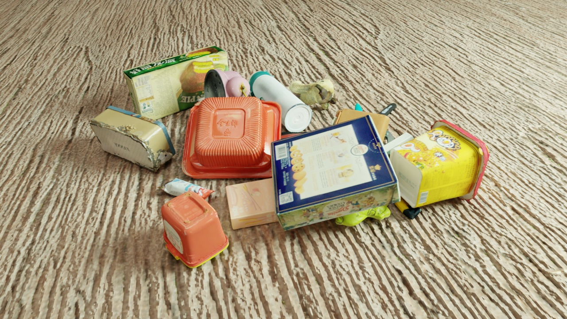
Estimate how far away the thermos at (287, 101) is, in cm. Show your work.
Edge pixels: (253, 73), (307, 127)
Physical size across the line of sight ≈ 17.6 cm
Size in pixels = √((307 - 253)² + (127 - 73)²) = 76 px
Focal length ≈ 410 px
Distance from the camera = focal length × physical size / size in pixels = 410 × 17.6 / 76 = 94.9 cm
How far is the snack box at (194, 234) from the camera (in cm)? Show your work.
Edge pixels: (175, 197), (207, 261)
Physical size across the line of sight ≈ 10.7 cm
Size in pixels = √((207 - 175)² + (261 - 197)²) = 72 px
Distance from the camera = focal length × physical size / size in pixels = 410 × 10.7 / 72 = 60.9 cm
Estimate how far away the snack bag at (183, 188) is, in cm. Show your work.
Edge pixels: (165, 183), (207, 197)
Physical size across the line of sight ≈ 7.8 cm
Size in pixels = √((207 - 165)² + (197 - 183)²) = 44 px
Distance from the camera = focal length × physical size / size in pixels = 410 × 7.8 / 44 = 72.7 cm
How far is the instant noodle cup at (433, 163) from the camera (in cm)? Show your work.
Edge pixels: (389, 158), (488, 158)
Physical size across the line of sight ≈ 16.0 cm
Size in pixels = 488 - 389 = 99 px
Distance from the camera = focal length × physical size / size in pixels = 410 × 16.0 / 99 = 66.3 cm
